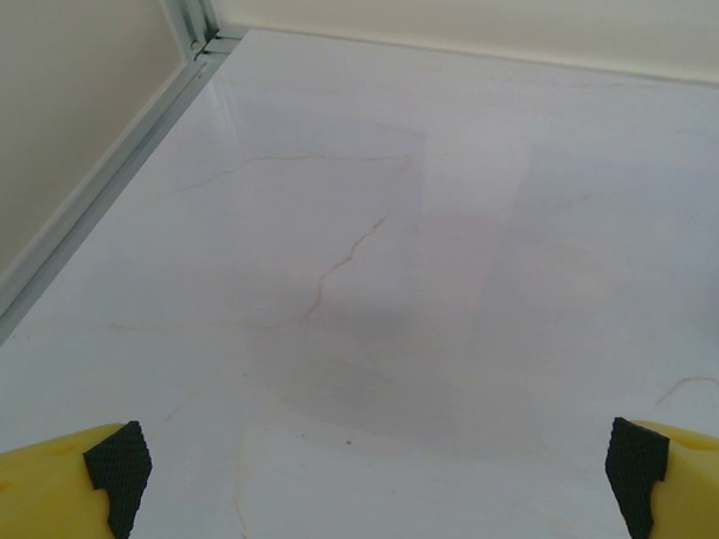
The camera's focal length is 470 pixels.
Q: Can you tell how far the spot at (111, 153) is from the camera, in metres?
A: approx. 0.429 m
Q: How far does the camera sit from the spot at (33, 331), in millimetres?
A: approx. 299 mm
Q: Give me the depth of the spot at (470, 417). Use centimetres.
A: approx. 25.4 cm
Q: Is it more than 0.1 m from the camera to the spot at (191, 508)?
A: yes
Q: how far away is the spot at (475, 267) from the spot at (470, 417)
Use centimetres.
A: approx. 10.2 cm
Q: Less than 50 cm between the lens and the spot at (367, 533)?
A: yes
